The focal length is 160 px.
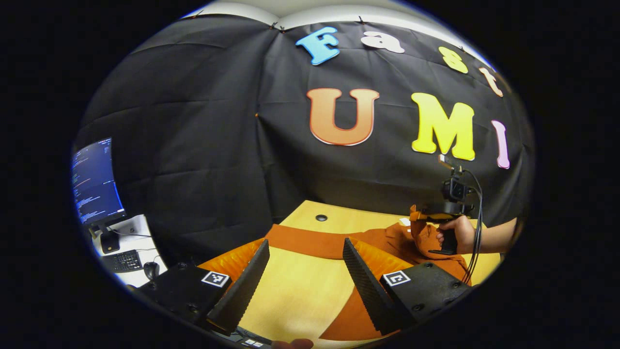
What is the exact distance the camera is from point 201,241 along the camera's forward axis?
1.880 feet

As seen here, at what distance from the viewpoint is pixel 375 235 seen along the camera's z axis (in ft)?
1.59

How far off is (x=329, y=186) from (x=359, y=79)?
1.868ft

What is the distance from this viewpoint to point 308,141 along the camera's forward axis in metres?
0.65

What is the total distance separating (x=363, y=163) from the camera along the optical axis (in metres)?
0.59

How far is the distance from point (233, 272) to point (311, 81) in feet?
2.56

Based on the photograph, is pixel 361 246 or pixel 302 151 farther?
pixel 302 151

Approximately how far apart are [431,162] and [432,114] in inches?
8.74

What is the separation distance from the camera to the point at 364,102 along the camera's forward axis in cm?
53.7

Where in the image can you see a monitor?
[94, 181]

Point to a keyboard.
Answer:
(123,261)

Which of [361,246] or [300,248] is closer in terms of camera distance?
[361,246]

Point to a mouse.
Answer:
(151, 269)

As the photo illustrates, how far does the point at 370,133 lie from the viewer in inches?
21.66

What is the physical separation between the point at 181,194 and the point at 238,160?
0.33 m

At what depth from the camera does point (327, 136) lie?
614 millimetres

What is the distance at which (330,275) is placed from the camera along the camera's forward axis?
298 mm

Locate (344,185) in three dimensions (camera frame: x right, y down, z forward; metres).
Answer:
(0.153, 0.042, 0.655)

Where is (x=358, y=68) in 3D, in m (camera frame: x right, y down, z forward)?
(0.220, -0.549, 0.505)

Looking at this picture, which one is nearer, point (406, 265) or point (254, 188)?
point (406, 265)
